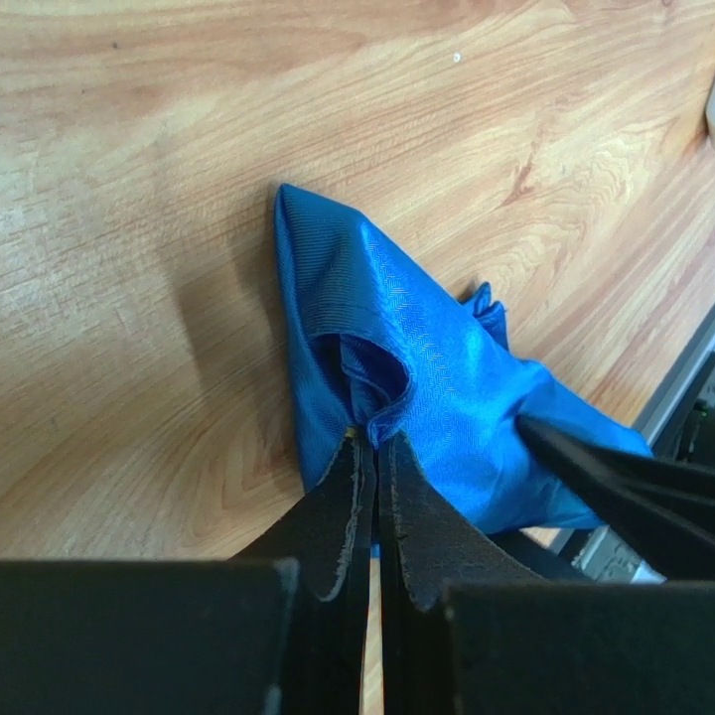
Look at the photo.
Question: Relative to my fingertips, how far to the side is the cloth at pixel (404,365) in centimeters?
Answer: right 0.6 centimetres

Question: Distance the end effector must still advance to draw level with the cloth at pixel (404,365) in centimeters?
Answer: 1.2 centimetres

